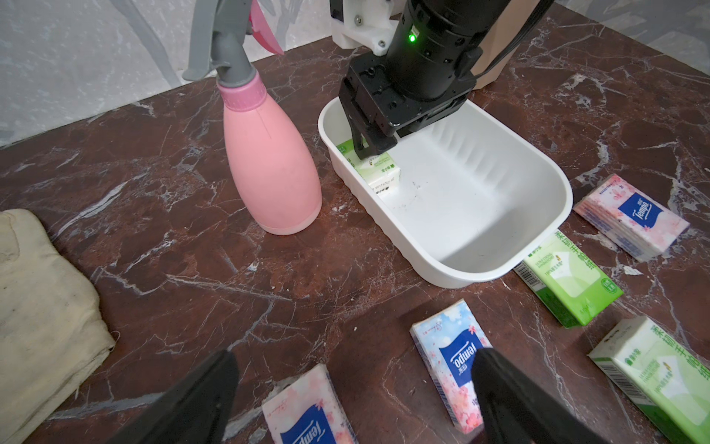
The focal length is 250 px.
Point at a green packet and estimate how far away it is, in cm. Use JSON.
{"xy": [573, 287], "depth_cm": 21.7}
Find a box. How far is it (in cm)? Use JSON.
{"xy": [449, 336], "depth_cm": 20.1}
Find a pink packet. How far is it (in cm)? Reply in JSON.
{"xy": [304, 413], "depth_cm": 17.9}
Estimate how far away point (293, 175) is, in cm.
22.6
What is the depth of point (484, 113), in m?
0.27
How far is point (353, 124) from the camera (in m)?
0.25
